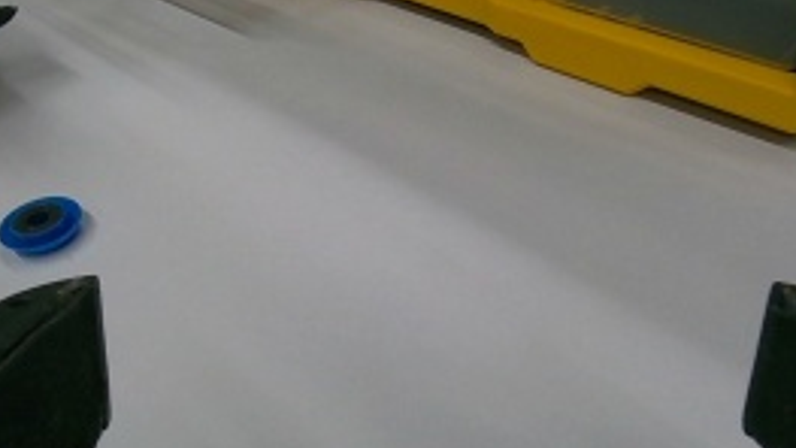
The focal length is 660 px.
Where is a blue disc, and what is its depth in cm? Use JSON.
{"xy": [40, 225], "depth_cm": 23.6}
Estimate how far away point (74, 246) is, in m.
0.238
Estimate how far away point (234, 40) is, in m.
0.352
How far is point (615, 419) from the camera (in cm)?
17.4
